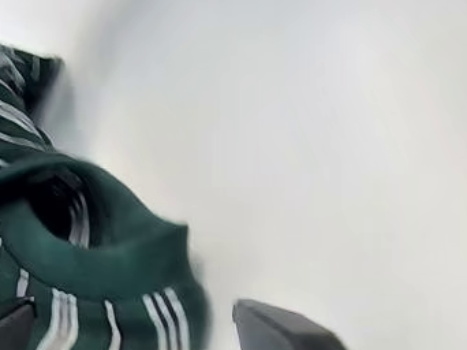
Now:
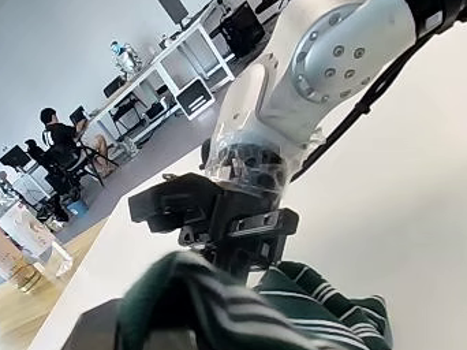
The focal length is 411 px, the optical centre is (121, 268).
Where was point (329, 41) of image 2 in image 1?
out of view
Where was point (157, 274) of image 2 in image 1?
moved
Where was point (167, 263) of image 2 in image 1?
moved
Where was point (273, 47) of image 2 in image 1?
out of view
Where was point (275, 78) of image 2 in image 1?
out of view
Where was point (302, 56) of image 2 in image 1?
out of view
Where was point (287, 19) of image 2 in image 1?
out of view
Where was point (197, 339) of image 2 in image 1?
on the gripper
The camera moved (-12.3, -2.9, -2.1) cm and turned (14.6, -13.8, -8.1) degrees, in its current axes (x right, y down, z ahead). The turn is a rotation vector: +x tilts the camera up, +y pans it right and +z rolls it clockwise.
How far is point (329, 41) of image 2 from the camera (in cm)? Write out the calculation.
Same point in image 1: out of view, so can't triangulate
Estimated depth ≈ 22.7 cm
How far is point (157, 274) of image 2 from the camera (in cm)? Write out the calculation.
Same point in image 1: it moved, so can't triangulate
Estimated depth ≈ 8.3 cm
